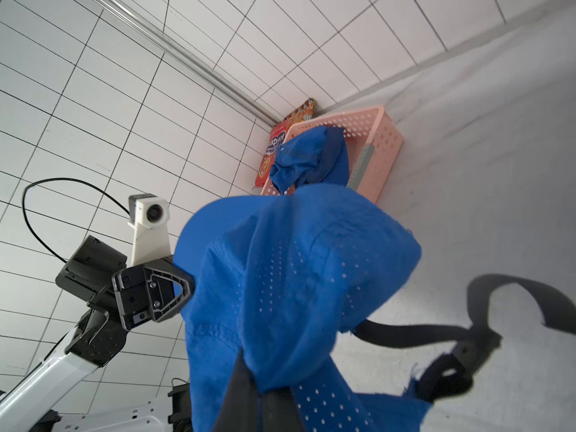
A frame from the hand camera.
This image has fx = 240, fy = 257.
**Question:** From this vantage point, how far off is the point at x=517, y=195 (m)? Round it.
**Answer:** Roughly 0.31 m from the viewpoint.

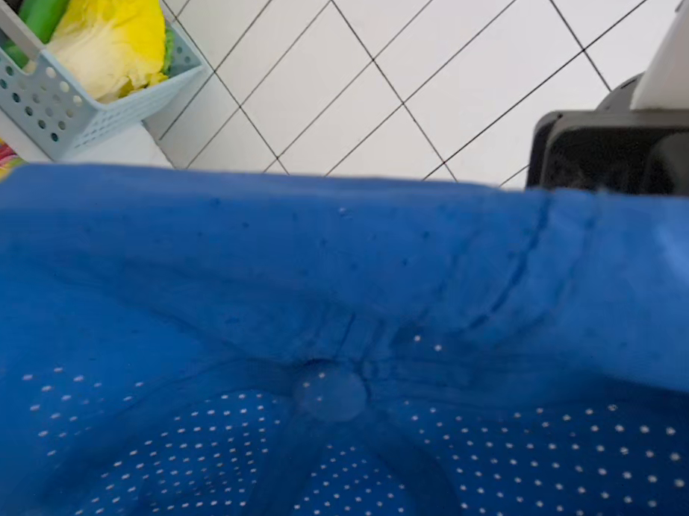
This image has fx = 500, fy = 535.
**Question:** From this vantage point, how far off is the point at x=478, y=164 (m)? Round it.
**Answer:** Roughly 0.65 m from the viewpoint.

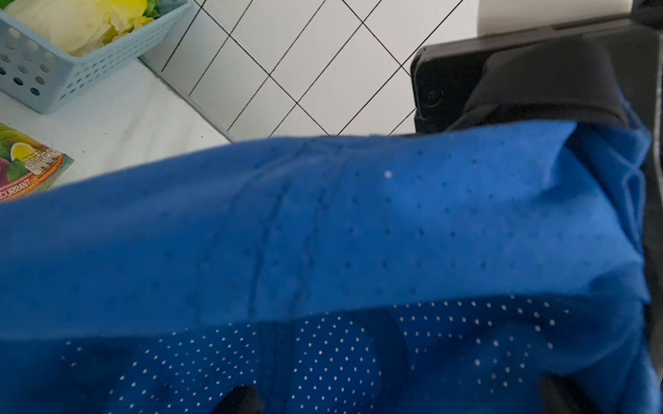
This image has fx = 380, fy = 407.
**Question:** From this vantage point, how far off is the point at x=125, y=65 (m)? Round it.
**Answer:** Roughly 0.55 m from the viewpoint.

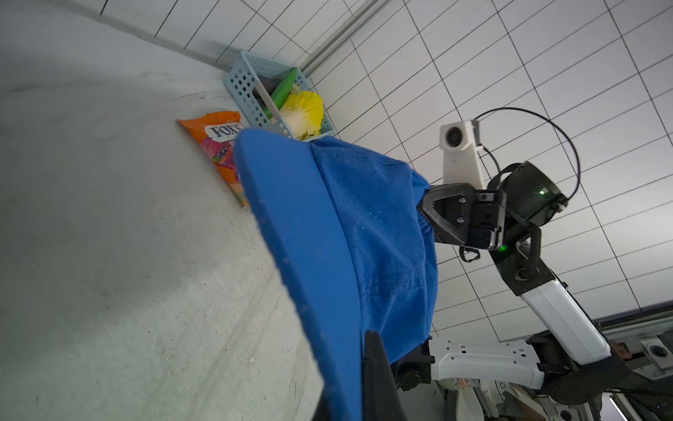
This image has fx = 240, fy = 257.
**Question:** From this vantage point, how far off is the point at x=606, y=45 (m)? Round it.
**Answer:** Roughly 0.53 m from the viewpoint.

